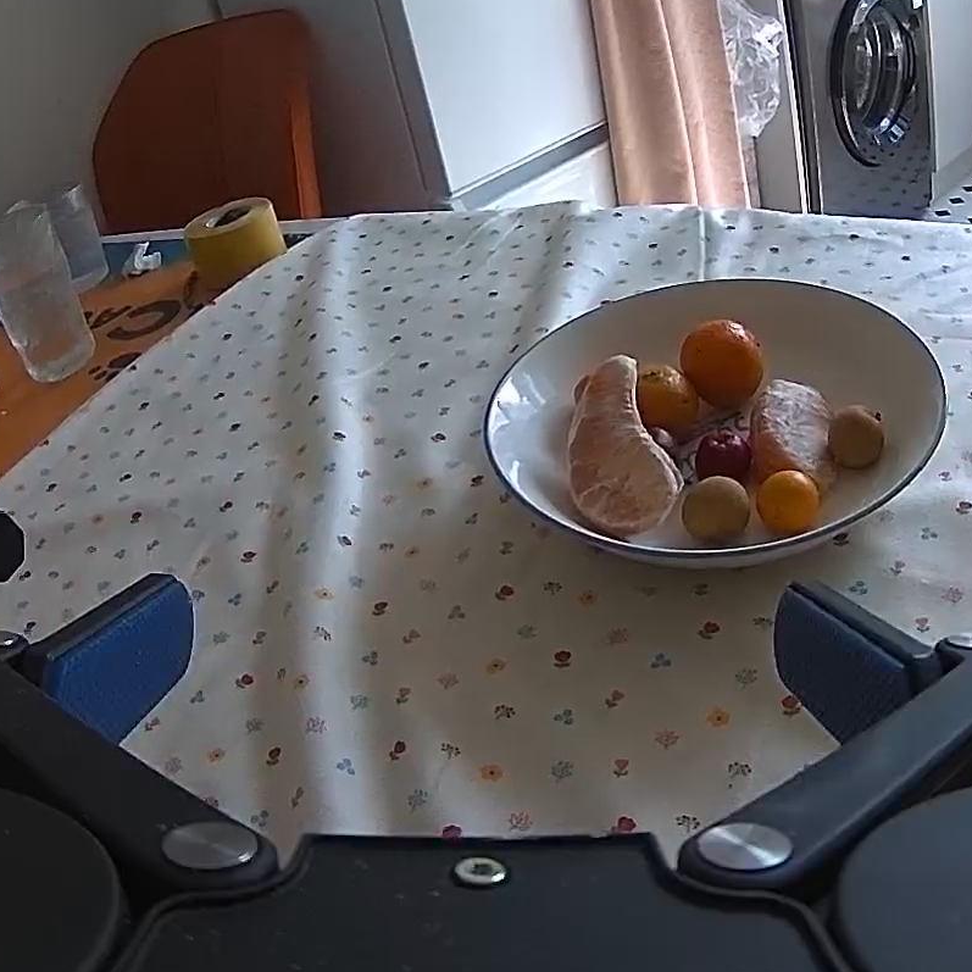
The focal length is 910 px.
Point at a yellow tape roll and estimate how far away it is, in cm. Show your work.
Position in the image: (232, 239)
Edges: (193, 261), (277, 219)
Apparent span = √((277 − 193)² + (261 − 219)²) = 94 px
Real span ≈ 7.9 cm
Distance from the camera = focal length × real span / apparent span = 910 × 7.9 / 94 = 76.5 cm
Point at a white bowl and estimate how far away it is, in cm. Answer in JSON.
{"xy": [821, 338], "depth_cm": 43.2}
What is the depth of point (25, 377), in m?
0.681
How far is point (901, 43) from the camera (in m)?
1.877
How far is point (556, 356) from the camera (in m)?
0.462
